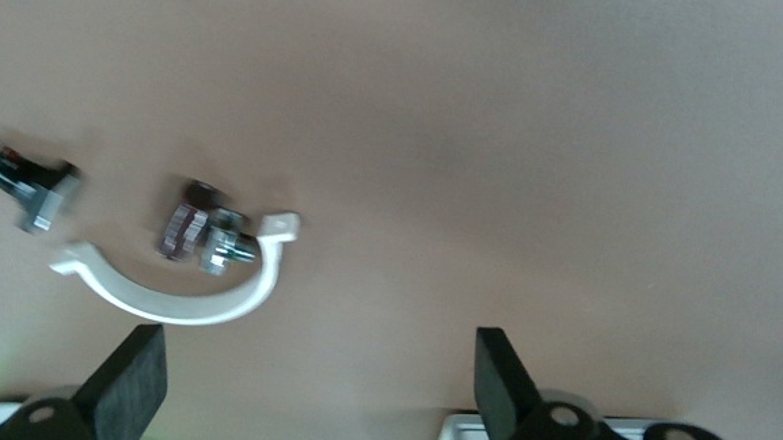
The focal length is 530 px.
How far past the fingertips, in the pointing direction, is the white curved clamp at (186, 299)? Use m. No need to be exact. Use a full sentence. Projected onto the approach axis, the distance from the fingertips to the white curved clamp at (186, 299) comes to 0.29 metres.
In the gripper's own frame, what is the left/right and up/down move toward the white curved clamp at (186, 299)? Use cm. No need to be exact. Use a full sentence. To center the white curved clamp at (186, 299) on the tool axis, the gripper moves 14 centimetres left and 9 centimetres down.
